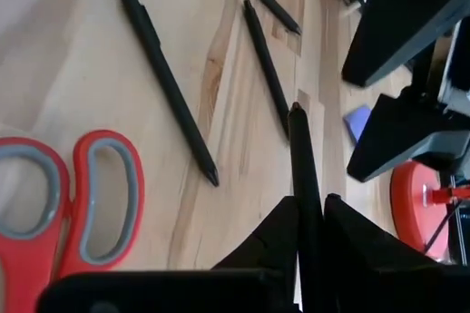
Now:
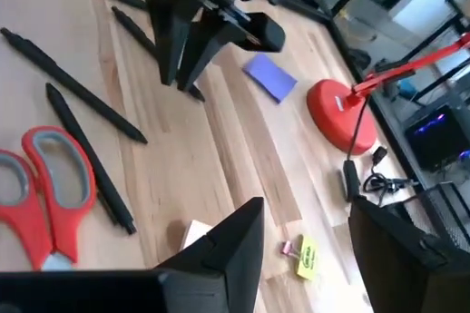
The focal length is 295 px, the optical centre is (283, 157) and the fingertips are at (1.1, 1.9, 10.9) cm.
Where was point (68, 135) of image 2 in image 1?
[134, 153]
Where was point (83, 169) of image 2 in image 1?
[133, 209]
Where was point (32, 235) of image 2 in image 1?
[21, 294]
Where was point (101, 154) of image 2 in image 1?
[160, 184]
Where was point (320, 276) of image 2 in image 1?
out of view
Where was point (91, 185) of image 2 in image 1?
[131, 239]
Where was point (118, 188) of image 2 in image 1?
[161, 243]
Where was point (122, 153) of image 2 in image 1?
[184, 189]
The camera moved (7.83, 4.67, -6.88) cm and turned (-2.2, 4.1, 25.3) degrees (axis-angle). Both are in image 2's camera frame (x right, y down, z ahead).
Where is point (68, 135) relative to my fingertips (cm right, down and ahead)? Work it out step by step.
Same point in image 1: (134, 153)
Lens distortion: small
Without the rotation = (134, 153) rotated by (2.2, -4.1, -25.3) degrees = (118, 213)
Parallax in y = 213 − 135 = 78 px
Pixels from centre = 213 − 157 = 56 px
Depth = (focal length × move down − pixels from centre × move ahead) ÷ parallax = (295 × 4.67 − 56 × (-6.88)) ÷ 78 = (1377.65 − (-385.28)) ÷ 78 = 1762.93 ÷ 78 = 22.6 cm
Right of the camera ≈ -16.7 cm
Down from the camera ≈ -1.7 cm
Offset = (right, down, depth) − fingertips = (-16.7, -1.7, 22.6) − (1.1, 1.9, 10.9) = (-17.8, -3.6, 11.7) cm
Between the fingers? no
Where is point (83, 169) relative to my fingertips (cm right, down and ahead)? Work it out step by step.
Same point in image 1: (133, 209)
Lens distortion: small
Without the rotation = (133, 209) rotated by (2.2, -4.1, -25.3) degrees = (144, 265)
Parallax in y = 265 − 169 = 96 px
Pixels from centre = 265 − 157 = 108 px
Depth = (focal length × move down − pixels from centre × move ahead) ÷ parallax = (295 × 4.67 − 108 × (-6.88)) ÷ 96 = (1377.65 − (-743.04)) ÷ 96 = 2120.69 ÷ 96 = 22.1 cm
Right of the camera = (x − centre x) × depth ÷ focal length = (83 − 283) × 22.1 ÷ 295 = -15.0 cm
Down from the camera = (y − centre y) × depth ÷ focal length = (169 − 157) × 22.1 ÷ 295 = 0.9 cm
Offset = (right, down, depth) − fingertips = (-15.0, 0.9, 22.1) − (1.1, 1.9, 10.9) = (-16.1, -1.0, 11.2) cm
Between the fingers? no
